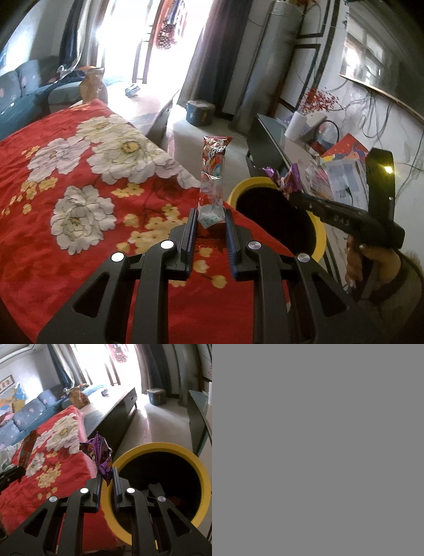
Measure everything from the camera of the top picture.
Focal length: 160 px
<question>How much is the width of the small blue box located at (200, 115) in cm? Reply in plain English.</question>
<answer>Best guess: 31.5 cm.</answer>
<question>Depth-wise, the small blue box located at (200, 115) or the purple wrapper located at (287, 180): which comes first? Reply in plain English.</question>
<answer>The purple wrapper, by the look of it.</answer>
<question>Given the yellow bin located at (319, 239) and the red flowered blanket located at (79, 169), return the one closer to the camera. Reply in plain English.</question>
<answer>The red flowered blanket is closer.</answer>
